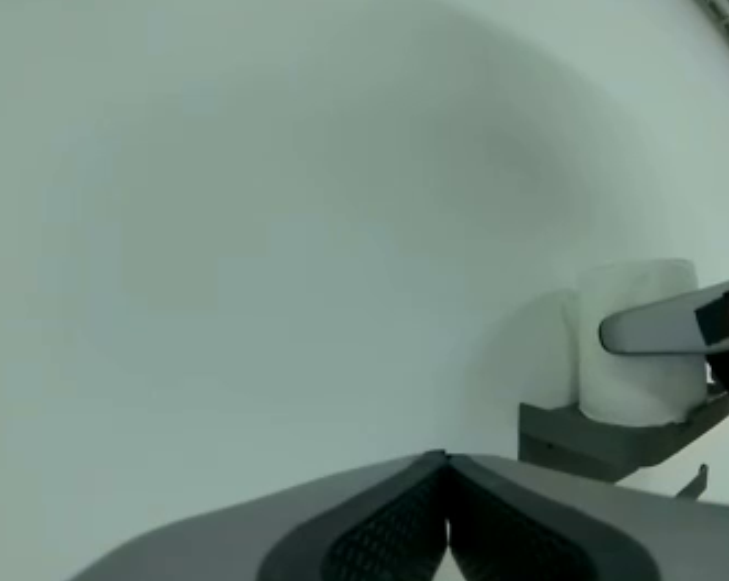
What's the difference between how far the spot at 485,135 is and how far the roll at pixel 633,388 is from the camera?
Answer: 6.6 cm
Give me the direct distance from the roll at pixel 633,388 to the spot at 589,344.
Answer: 4.0 cm
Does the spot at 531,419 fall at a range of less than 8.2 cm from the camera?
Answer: No
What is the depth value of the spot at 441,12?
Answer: 22.7 cm
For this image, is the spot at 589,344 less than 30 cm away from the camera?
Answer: Yes
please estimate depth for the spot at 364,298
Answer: 19.1 cm
